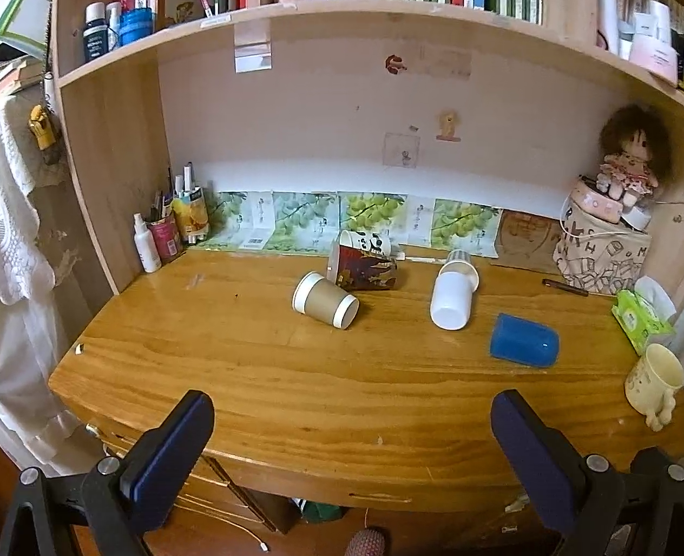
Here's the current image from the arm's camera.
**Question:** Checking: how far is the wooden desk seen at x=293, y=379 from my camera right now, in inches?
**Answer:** 17.0 inches.

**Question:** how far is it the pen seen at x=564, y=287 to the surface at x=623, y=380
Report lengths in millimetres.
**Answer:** Roughly 248 millimetres.

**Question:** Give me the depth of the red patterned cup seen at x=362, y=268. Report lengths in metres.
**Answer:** Depth: 0.550 metres.

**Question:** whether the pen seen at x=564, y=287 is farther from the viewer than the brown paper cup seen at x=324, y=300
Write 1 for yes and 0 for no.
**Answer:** 1

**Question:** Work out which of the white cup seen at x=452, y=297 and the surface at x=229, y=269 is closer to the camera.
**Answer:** It's the white cup seen at x=452, y=297.

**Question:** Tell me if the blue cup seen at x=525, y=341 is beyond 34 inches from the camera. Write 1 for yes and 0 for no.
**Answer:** 0

